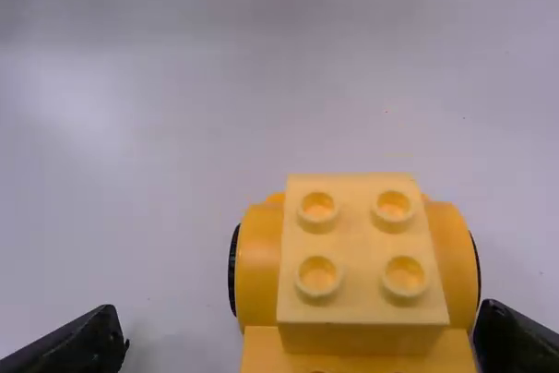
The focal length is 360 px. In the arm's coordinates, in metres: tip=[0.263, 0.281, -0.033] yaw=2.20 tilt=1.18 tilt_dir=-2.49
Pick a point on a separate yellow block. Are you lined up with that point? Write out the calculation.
Separate yellow block: at (362, 288)
Where the gripper would land, going straight down: (298, 323)
Error right in the image ≈ 0.014 m
Error up in the image ≈ -0.005 m (as if seen from straight overhead; perspective puts the point's pixel above the landing spot)
Image right, in the arm's axes = (cos(yaw), sin(yaw)) = (cos(2.20), sin(2.20)) = (-0.589, 0.808)
Image up, in the arm's axes = (-sin(yaw), cos(yaw)) = (-0.808, -0.589)
Move = error right · image right + error up · image up = 0.014 · (-0.589, 0.808) + (-0.005) · (-0.808, -0.589) = (-0.004, 0.014) m
New position = tip + move = (0.263, 0.281) + (-0.004, 0.014) = (0.259, 0.295) m
Distance to move = √((-0.004)² + 0.014²) = 0.015 m
Lined up (within 0.02 m)? 0.015 < 0.02, so yes
